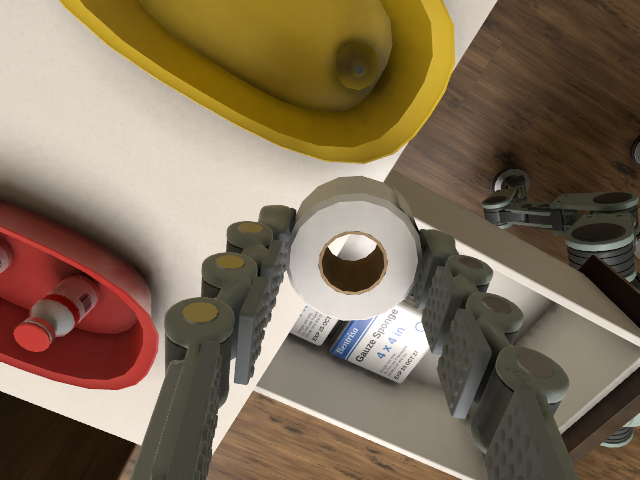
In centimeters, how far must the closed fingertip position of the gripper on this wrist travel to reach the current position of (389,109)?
9.6

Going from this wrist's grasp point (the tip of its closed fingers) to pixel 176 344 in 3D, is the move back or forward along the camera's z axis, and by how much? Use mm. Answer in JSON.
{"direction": "back", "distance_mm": 61}

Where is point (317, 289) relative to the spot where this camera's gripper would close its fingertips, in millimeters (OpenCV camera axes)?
(-13, 9, 6)

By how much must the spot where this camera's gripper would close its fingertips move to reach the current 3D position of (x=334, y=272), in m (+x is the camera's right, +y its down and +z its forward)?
(-0.006, 0.003, 0.014)

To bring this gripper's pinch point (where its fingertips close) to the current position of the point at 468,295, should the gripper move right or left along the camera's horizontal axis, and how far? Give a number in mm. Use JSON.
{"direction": "right", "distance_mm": 31}

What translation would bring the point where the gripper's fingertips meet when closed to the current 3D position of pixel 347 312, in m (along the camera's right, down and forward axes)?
(-0.002, 0.018, 0.009)

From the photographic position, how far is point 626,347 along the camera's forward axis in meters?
0.381

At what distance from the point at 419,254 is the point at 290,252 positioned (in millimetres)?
46

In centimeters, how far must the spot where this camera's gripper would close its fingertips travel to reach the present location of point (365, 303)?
1.7

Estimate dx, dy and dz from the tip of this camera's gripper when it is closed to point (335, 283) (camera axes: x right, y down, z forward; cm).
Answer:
(-0.6, 0.7, 0.7)

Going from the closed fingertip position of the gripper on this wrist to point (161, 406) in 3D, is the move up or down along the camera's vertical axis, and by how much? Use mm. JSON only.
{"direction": "down", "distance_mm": 21}

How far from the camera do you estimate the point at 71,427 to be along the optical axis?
3.564ft

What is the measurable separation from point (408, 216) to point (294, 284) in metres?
0.048

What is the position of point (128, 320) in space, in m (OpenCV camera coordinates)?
(-0.137, 0.057, 0.299)

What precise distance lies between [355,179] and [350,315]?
0.051 meters

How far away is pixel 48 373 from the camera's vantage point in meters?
0.278

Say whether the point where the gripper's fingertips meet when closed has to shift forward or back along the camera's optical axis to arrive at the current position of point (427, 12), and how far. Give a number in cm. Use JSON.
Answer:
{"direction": "forward", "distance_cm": 2.9}

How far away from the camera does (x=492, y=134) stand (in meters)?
1.069

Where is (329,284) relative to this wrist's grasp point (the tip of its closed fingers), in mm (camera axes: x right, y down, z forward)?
(-9, 7, 5)

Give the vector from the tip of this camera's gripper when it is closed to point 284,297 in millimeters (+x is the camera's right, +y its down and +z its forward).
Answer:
(-36, 30, 138)
